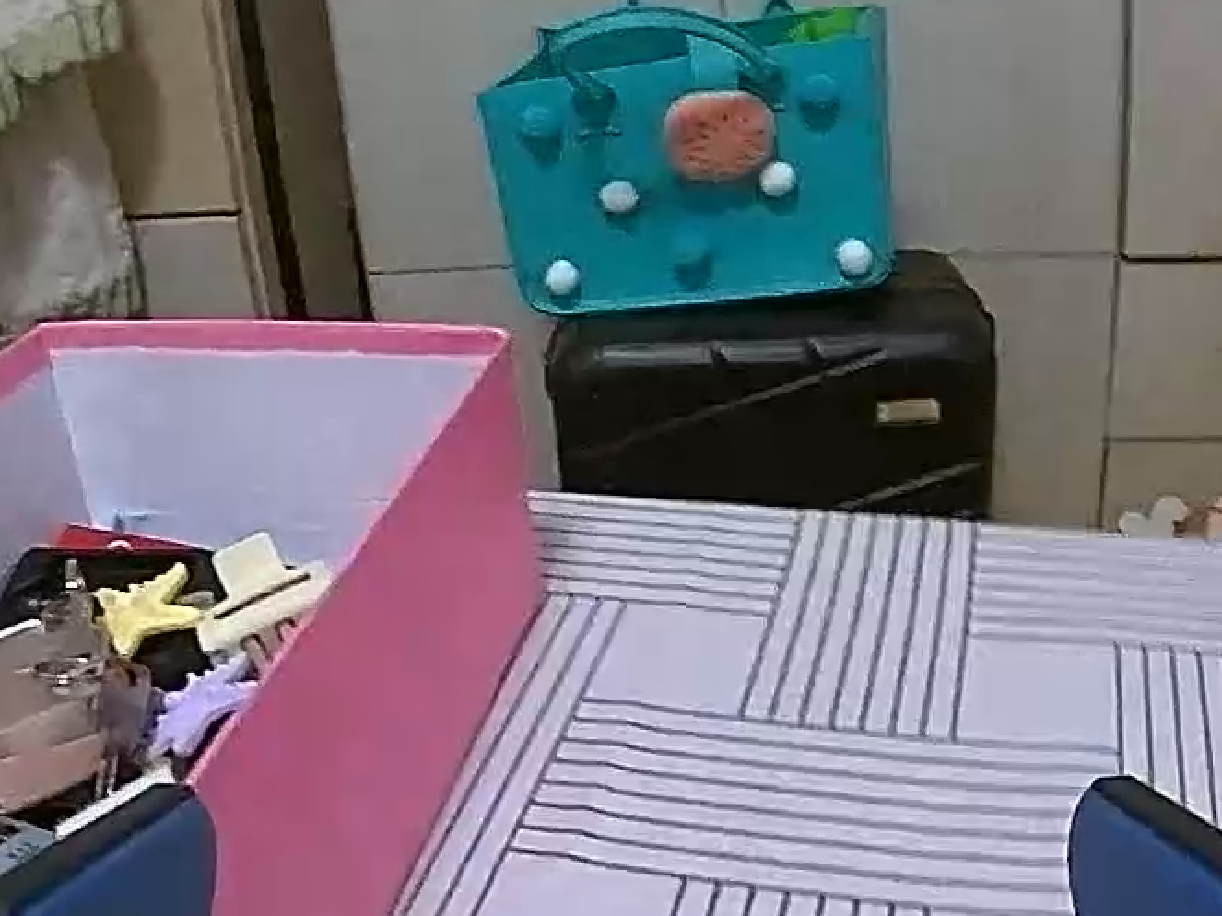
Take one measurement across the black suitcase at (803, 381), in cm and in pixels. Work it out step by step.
True span ≈ 35.6 cm
Edges: (544, 375), (997, 387)
Span in pixels = √((997 - 544)² + (387 - 375)²) = 453 px
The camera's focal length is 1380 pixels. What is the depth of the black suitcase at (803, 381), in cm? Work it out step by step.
Depth = focal length × true span / span in pixels = 1380 × 35.6 / 453 = 108.5 cm
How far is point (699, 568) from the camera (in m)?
0.539
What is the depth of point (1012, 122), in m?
1.157
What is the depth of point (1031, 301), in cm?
123.9
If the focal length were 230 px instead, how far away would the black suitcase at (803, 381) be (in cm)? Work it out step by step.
Depth = focal length × true span / span in pixels = 230 × 35.6 / 453 = 18.1 cm
